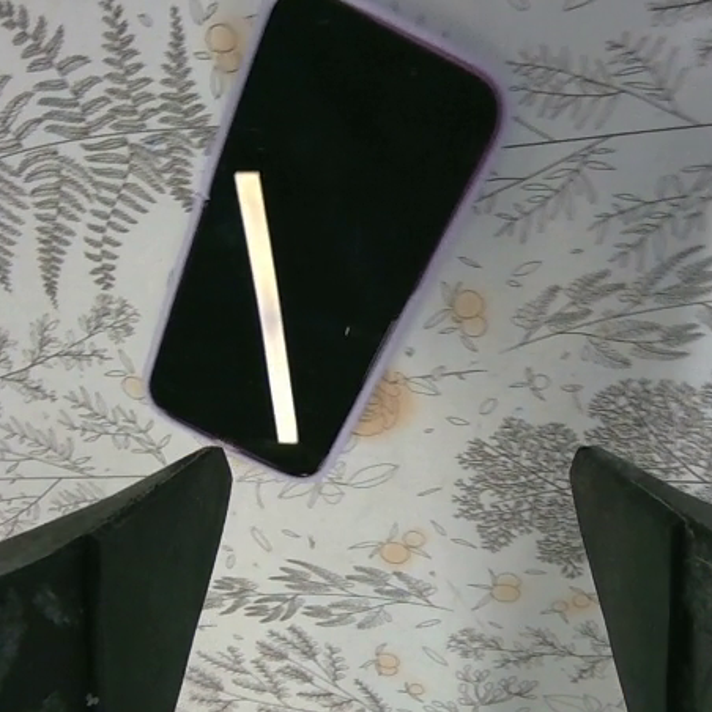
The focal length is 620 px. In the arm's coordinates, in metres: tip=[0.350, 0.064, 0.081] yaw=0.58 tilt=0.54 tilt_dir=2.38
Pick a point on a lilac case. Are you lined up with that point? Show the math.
Lilac case: at (430, 40)
Where the gripper would land: (425, 372)
Offset right in the picture ~ 0.002 m
Offset up in the picture ~ 0.103 m
Picture right, in the arm's axes = (cos(yaw), sin(yaw)) = (cos(0.58), sin(0.58)) = (0.836, 0.548)
Picture up, in the arm's axes = (-sin(yaw), cos(yaw)) = (-0.548, 0.836)
Move = offset right * picture right + offset up * picture up = 0.002 * (0.836, 0.548) + 0.103 * (-0.548, 0.836) = (-0.055, 0.087) m
Target = tip + move = (0.350, 0.064) + (-0.055, 0.087) = (0.295, 0.151) m
Length of the move = sqrt((-0.055)**2 + 0.087**2) = 0.103 m
Lined up (within 0.02 m)? 0.103 >= 0.02, so no
